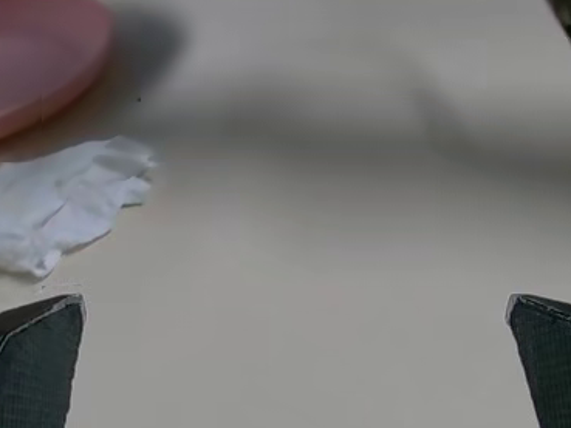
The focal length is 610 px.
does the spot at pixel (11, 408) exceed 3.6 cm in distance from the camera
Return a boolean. True
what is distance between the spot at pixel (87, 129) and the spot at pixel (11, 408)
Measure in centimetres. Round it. ~30 cm.
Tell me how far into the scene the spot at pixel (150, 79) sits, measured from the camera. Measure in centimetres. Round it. ~39 cm.
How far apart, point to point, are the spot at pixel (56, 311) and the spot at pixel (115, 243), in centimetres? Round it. ~19 cm.
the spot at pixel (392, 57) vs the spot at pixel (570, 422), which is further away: The spot at pixel (392, 57).
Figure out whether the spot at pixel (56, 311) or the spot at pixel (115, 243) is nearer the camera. The spot at pixel (56, 311).
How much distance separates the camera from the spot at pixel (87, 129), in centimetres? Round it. ~35 cm.
